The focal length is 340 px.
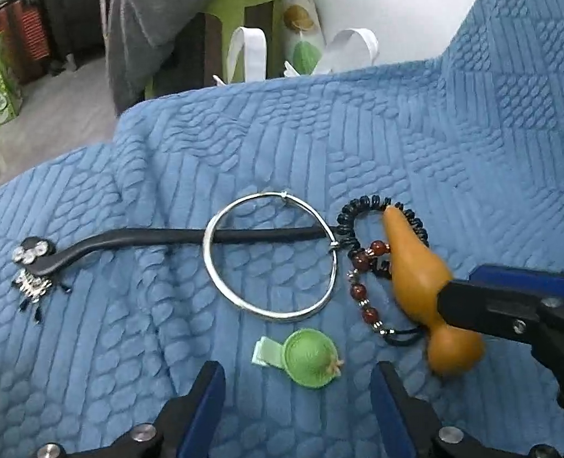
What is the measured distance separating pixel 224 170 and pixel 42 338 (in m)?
0.137

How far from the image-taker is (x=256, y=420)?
0.381 feet

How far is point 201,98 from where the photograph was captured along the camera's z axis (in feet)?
0.803

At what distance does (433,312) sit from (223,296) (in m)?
0.093

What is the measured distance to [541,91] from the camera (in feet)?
0.793

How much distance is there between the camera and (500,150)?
272mm

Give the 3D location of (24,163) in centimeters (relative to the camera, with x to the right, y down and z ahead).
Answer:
(-77.7, -23.3, 79.7)

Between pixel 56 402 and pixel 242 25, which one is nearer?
pixel 56 402

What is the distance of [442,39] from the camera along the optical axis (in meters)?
0.429

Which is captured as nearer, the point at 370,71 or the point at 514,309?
the point at 514,309

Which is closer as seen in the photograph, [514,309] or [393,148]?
[514,309]

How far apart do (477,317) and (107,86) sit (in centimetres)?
128.3

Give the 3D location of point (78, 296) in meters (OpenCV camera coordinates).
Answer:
(-0.100, 0.029, 0.143)

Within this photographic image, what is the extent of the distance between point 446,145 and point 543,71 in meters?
0.149

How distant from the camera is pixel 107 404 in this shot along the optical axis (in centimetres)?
11.4

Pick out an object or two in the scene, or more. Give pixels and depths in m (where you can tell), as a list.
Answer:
- orange gourd [411, 272]: 0.143 m
- black hair stick [124, 243]: 0.153 m
- silver bangle [271, 255]
- black bead bracelet [356, 211]
- blue quilted cover [493, 151]: 0.270 m
- green hat-shaped clip [310, 359]: 0.129 m

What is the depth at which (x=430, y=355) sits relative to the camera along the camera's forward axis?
13.2 centimetres

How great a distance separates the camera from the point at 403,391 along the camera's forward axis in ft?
0.286
